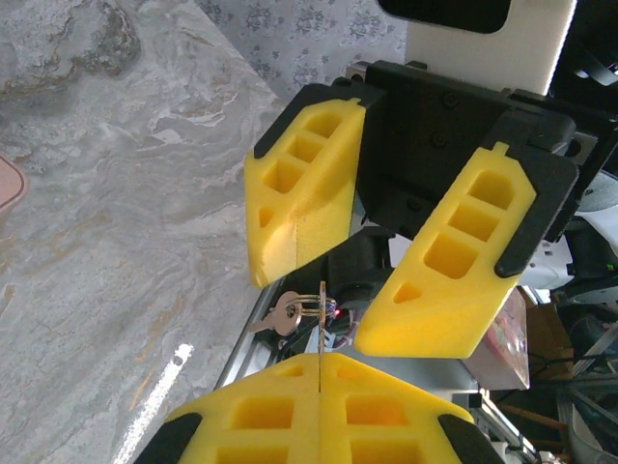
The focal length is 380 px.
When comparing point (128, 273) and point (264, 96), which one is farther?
point (264, 96)

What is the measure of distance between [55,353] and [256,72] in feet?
1.575

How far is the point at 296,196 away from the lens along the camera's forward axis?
0.111 m

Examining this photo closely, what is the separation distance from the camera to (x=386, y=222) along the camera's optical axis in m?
0.157

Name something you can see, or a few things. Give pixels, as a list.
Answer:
- thin brass key (321, 329)
- key ring (314, 309)

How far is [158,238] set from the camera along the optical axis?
0.397 meters

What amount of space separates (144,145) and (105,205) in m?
0.089

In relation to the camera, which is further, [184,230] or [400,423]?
[184,230]

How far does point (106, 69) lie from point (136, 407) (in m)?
0.353

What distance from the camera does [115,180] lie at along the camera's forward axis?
0.383m

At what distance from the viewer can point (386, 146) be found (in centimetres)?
14.1

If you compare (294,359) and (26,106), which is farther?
(26,106)

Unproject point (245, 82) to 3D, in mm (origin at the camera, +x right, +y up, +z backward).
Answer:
(-93, 228, -576)

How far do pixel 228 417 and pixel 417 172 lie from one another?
4.22 inches

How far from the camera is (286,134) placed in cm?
12.0

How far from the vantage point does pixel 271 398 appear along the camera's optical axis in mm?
70

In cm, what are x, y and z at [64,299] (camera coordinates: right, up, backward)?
(-20.6, -5.7, -31.9)

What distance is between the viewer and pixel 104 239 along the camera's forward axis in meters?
0.358
